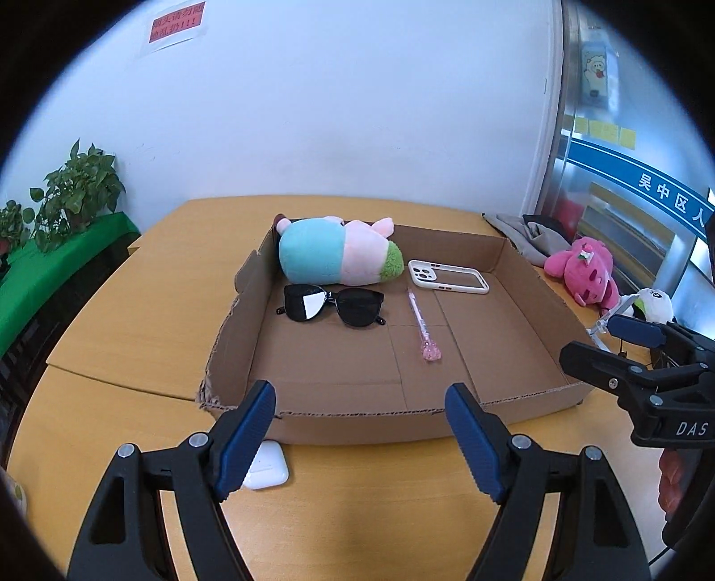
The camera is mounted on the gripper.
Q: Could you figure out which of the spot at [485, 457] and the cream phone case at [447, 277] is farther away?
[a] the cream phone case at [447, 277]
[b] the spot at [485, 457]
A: [a] the cream phone case at [447, 277]
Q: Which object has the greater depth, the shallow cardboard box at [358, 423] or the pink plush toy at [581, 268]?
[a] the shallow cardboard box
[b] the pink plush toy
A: [b] the pink plush toy
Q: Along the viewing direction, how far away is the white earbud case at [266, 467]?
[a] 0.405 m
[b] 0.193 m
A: [b] 0.193 m
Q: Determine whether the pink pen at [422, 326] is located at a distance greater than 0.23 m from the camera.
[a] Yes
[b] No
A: [a] Yes
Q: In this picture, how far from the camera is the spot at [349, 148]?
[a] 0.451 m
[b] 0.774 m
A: [b] 0.774 m
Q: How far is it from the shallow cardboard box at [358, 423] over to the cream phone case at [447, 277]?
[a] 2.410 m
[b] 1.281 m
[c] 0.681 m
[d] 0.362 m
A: [d] 0.362 m
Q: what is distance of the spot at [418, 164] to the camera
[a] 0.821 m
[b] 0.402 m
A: [a] 0.821 m
